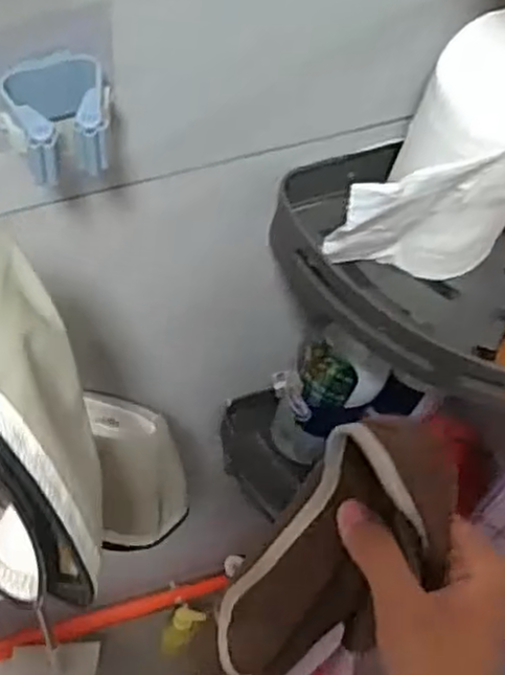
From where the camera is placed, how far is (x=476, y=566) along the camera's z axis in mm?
330

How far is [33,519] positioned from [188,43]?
0.257 metres

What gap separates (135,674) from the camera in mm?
1324

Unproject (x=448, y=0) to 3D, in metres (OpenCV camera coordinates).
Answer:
(0.092, -0.162, 0.438)

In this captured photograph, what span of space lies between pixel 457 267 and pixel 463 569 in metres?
0.229

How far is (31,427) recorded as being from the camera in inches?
9.68

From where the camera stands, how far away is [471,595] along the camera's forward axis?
327 mm

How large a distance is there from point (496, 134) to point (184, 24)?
0.525 ft

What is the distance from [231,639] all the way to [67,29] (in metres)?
0.326

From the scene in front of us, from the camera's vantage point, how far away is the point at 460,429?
0.721 metres

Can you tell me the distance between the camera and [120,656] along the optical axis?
132.9 cm

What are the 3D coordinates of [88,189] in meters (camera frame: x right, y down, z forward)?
(-0.096, -0.082, 0.444)

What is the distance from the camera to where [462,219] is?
0.459 m

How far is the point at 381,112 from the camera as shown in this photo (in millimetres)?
479

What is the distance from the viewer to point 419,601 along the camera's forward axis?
0.325m

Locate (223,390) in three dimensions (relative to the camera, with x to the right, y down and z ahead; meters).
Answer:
(-0.030, 0.053, 0.719)
